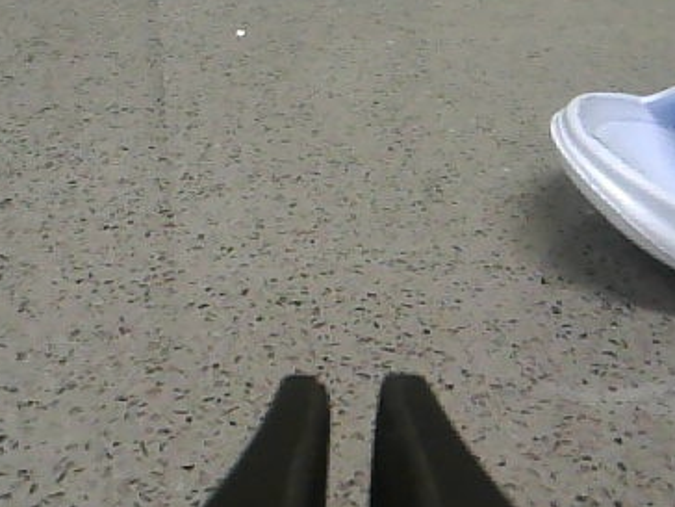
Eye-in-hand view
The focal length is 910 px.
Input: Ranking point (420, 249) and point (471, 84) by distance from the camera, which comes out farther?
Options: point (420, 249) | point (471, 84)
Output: point (471, 84)
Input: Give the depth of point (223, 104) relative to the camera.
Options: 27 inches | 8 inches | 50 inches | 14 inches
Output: 14 inches
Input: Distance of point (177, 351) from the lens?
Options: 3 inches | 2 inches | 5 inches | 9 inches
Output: 9 inches
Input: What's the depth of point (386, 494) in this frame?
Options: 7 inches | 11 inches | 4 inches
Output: 4 inches
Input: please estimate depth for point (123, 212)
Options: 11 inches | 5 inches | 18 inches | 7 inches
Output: 11 inches
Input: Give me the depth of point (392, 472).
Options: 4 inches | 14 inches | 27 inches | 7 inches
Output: 4 inches
